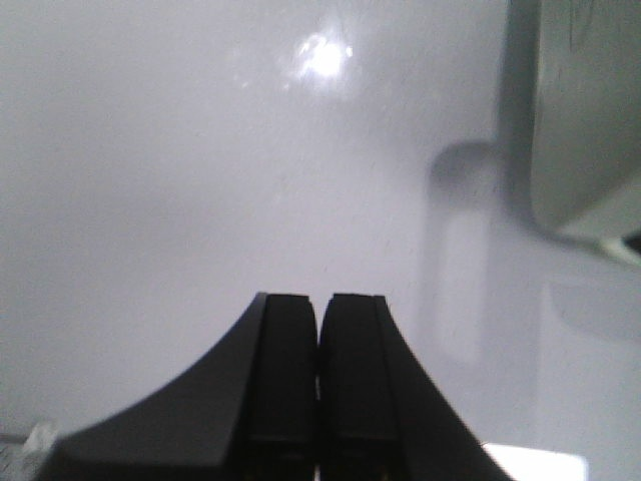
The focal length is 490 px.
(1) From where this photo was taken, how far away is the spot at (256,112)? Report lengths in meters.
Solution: 0.347 m
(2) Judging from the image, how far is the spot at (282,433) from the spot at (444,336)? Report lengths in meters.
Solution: 0.262 m
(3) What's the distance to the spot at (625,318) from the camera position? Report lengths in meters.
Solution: 0.319 m
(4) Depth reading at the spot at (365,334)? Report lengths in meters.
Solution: 0.099 m
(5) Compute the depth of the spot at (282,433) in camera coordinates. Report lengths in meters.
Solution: 0.072 m
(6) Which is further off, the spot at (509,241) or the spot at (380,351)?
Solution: the spot at (509,241)
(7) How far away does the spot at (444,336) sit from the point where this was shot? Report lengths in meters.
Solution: 0.317 m
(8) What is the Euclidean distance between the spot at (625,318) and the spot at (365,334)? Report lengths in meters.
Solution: 0.291 m
